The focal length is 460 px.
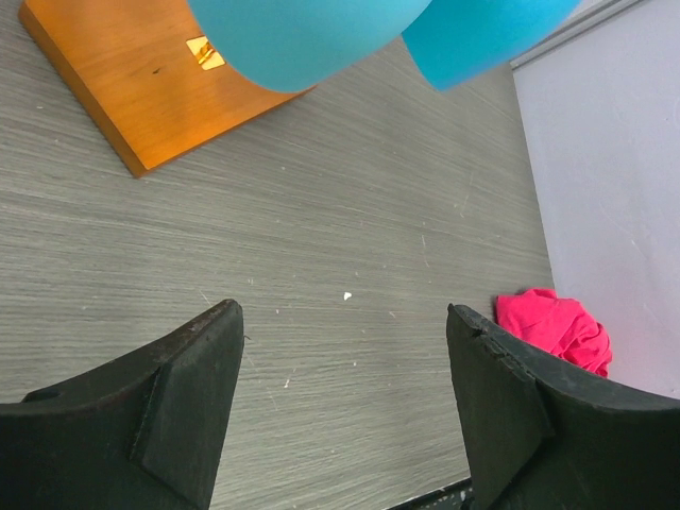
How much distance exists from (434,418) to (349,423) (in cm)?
12.6

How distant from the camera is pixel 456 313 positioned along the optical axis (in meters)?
0.14

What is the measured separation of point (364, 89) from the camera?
535 mm

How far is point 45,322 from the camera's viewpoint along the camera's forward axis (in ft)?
0.86

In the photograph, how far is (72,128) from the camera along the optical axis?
29.8 centimetres

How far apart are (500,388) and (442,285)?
1.523 feet

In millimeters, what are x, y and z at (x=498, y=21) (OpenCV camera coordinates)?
(84, -123, 239)

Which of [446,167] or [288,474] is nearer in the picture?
[288,474]

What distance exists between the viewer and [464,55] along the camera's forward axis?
0.844 ft

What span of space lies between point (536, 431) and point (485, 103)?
2.545ft

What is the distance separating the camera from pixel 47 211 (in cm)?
27.7

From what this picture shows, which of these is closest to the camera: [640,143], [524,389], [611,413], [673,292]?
[611,413]

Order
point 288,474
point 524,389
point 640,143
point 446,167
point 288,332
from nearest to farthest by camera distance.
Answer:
point 524,389 < point 288,474 < point 288,332 < point 446,167 < point 640,143

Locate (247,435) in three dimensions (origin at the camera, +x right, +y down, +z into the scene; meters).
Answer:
(-0.067, 0.130, 0.330)

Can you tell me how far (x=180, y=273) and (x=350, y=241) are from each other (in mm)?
180

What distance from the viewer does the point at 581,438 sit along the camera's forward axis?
6.2cm

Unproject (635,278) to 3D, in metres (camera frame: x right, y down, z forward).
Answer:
(0.476, 0.038, 0.719)

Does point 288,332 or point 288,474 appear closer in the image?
point 288,474

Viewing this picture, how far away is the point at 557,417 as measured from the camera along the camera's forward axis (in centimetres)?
7.0

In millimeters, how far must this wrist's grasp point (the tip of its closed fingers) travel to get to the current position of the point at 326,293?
267

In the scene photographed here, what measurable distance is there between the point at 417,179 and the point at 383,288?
0.17m

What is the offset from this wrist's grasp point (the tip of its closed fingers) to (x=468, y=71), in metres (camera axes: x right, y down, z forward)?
(0.074, -0.127, 0.118)

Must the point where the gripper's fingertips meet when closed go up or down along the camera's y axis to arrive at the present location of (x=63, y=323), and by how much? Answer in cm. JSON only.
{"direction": "down", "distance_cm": 2.1}

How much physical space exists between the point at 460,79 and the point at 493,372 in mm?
222

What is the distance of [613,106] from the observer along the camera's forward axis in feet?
2.55

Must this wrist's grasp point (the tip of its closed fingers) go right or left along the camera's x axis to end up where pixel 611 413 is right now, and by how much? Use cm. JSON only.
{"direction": "right", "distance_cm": 3.2}

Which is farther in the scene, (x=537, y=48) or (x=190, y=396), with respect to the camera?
(x=537, y=48)
